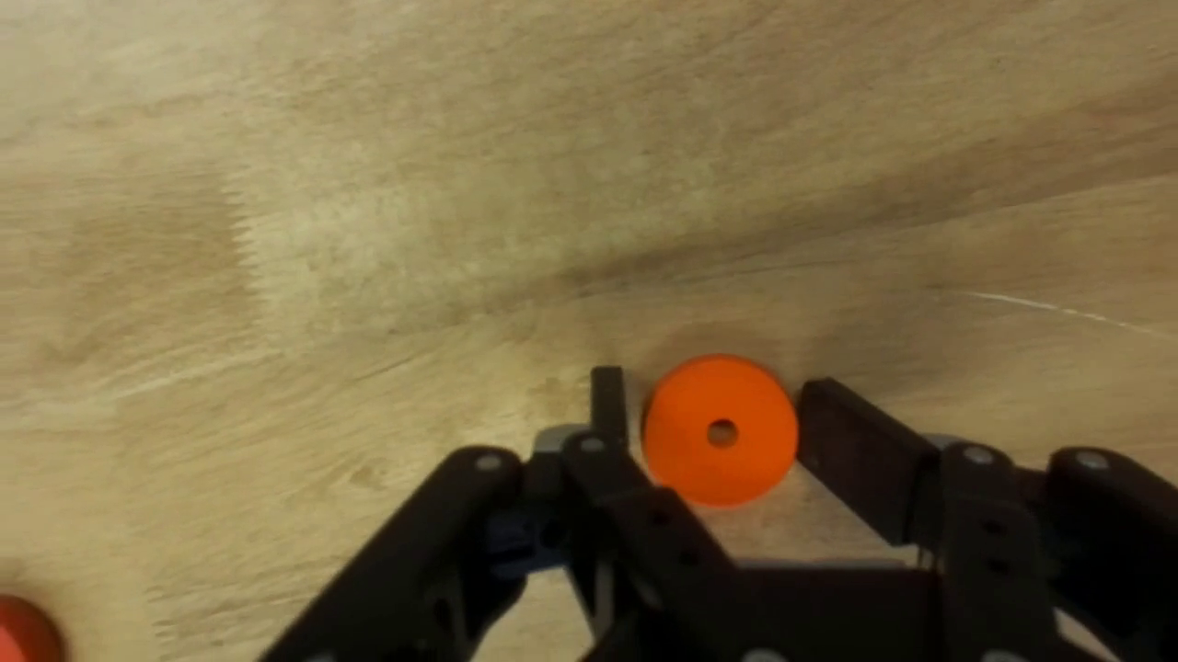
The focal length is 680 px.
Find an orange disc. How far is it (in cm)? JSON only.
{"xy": [721, 419], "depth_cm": 15.6}
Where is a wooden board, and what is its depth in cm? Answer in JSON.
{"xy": [370, 208], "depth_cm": 17.3}
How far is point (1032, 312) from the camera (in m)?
0.161
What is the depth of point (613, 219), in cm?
16.7
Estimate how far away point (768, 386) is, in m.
0.153
